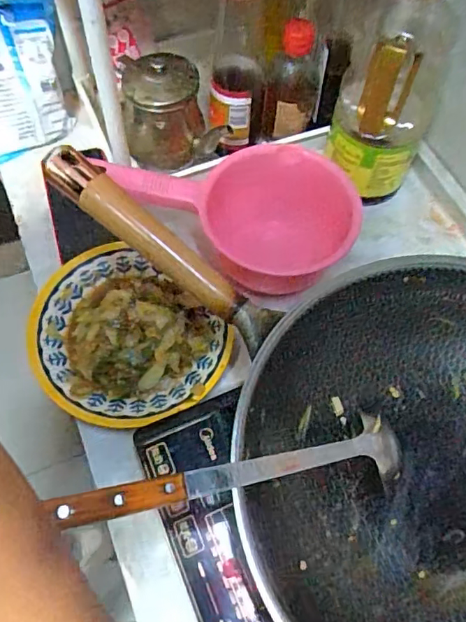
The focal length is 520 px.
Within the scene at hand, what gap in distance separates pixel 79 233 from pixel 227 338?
34.8 centimetres

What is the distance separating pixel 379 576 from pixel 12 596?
27.8 centimetres

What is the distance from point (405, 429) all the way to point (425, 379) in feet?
0.160

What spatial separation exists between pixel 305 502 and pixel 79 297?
11.90 inches

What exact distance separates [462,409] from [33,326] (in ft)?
1.333

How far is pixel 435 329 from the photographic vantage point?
47.0 centimetres

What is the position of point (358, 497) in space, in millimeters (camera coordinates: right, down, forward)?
(101, 150, 426)

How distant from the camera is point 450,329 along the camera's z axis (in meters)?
0.467

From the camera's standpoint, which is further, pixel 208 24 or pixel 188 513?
pixel 208 24

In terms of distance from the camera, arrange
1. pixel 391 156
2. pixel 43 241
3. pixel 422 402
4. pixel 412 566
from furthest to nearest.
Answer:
pixel 43 241, pixel 391 156, pixel 422 402, pixel 412 566

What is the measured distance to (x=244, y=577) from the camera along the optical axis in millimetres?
398

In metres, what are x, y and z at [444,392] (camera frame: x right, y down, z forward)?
(0.187, 0.072, 0.465)

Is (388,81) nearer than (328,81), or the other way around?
(388,81)

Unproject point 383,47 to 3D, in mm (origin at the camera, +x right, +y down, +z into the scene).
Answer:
(137, -240, 475)

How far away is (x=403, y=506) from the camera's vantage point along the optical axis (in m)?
0.427

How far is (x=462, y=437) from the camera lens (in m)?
0.455

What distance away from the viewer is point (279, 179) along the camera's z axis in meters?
0.567

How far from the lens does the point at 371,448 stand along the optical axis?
0.378 m

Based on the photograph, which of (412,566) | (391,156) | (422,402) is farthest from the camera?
(391,156)

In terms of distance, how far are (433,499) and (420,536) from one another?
0.033 m

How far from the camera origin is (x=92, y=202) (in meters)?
0.394

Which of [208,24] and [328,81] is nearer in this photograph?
[328,81]

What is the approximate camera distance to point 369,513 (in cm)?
42.2
